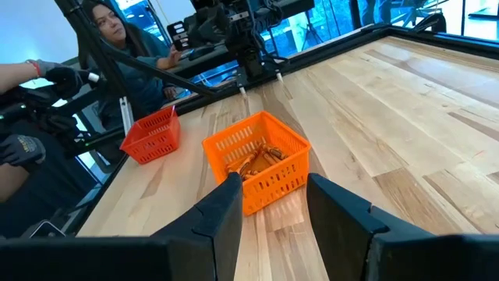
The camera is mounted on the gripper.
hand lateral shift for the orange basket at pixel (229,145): 0.05 m to the left
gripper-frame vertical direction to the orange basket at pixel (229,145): down
